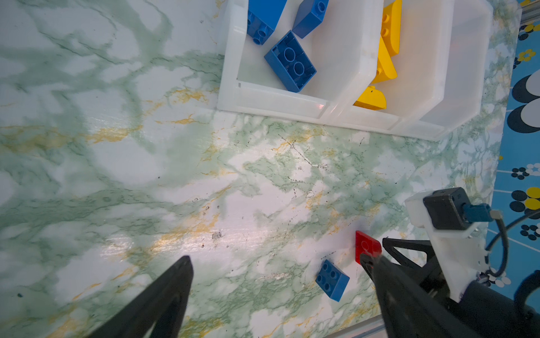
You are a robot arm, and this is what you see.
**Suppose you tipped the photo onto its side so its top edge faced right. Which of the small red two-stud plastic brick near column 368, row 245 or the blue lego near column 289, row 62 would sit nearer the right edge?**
the blue lego

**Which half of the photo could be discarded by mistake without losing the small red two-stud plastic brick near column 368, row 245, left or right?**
left

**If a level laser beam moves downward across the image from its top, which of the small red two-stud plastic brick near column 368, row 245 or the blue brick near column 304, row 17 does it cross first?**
the blue brick

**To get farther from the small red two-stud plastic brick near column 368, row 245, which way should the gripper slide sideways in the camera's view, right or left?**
left

